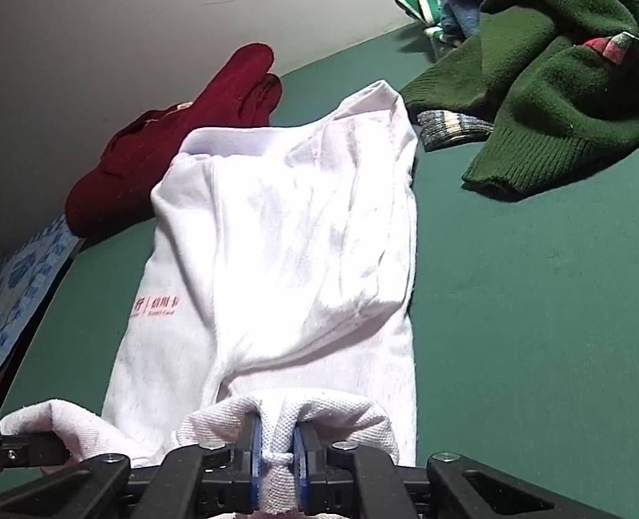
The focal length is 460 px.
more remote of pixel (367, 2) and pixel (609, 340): pixel (367, 2)
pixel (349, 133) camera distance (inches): 13.0
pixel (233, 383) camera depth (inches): 10.0
